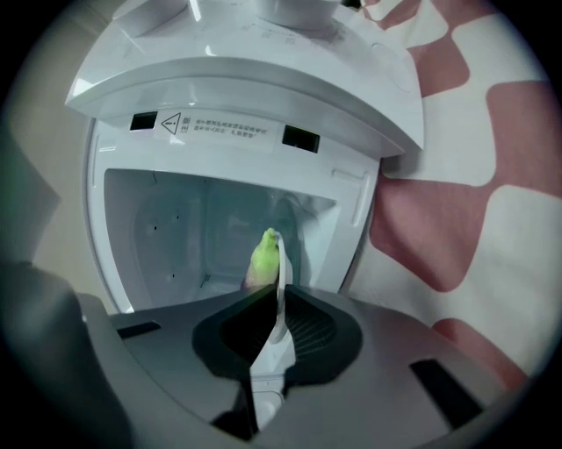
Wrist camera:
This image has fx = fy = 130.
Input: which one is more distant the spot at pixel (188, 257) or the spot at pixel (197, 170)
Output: the spot at pixel (188, 257)
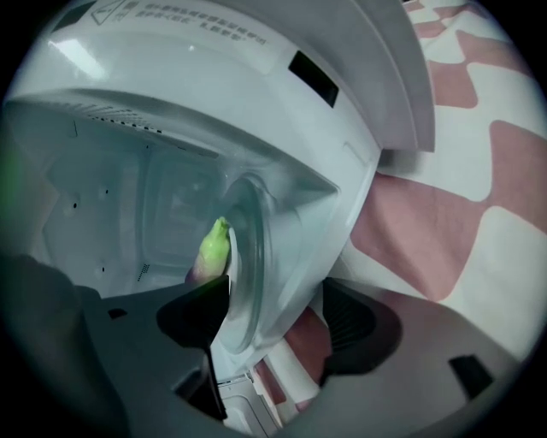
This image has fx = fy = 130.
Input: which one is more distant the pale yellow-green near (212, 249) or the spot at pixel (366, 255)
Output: the pale yellow-green near (212, 249)
